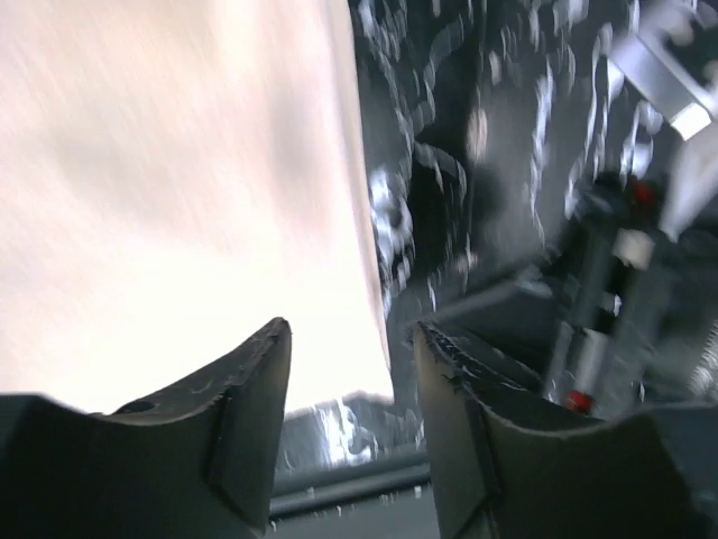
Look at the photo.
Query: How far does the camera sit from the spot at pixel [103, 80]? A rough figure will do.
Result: 20 centimeters
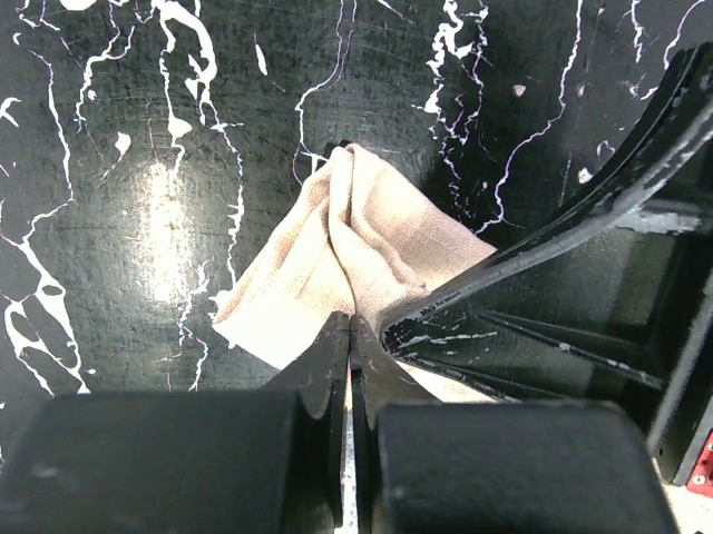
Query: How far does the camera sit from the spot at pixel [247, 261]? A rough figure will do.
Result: 18 centimeters
